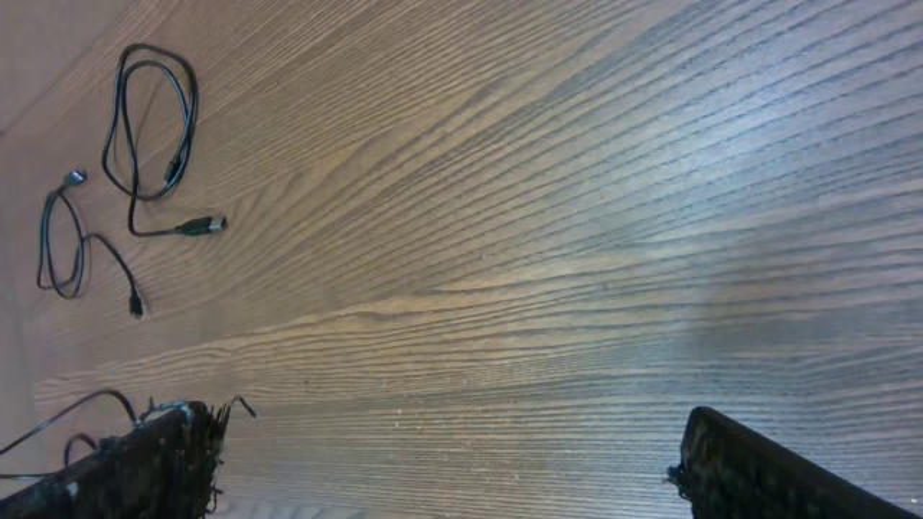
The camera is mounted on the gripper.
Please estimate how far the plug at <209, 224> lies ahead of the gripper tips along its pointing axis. Still 34.3 cm.
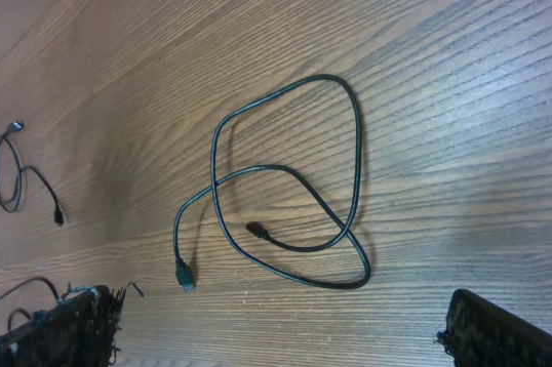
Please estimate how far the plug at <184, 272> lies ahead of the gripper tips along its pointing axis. Still 22.8 cm.
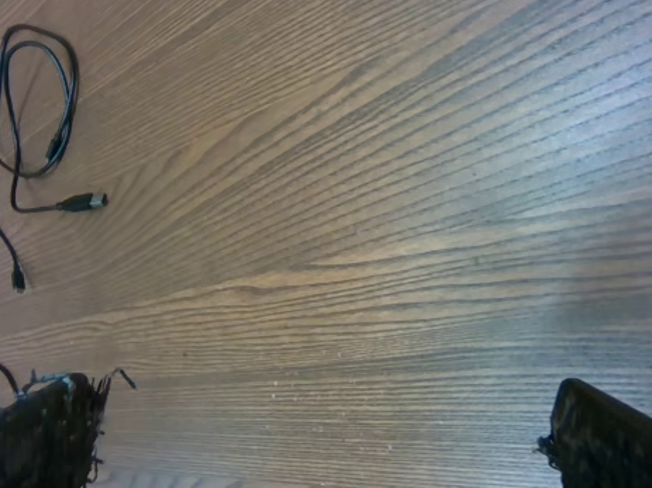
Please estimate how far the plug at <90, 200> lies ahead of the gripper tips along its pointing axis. Still 34.3 cm.
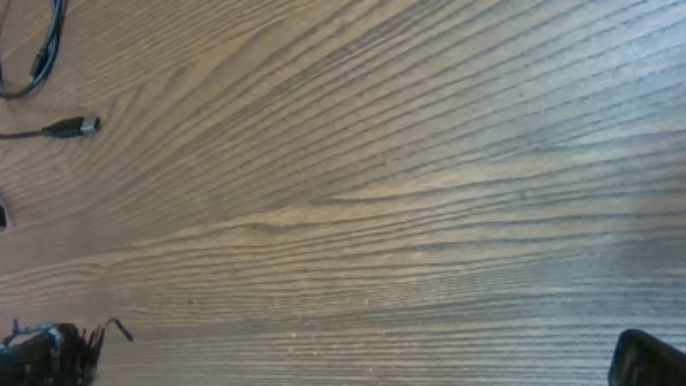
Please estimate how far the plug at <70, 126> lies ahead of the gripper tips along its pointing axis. Still 34.9 cm.
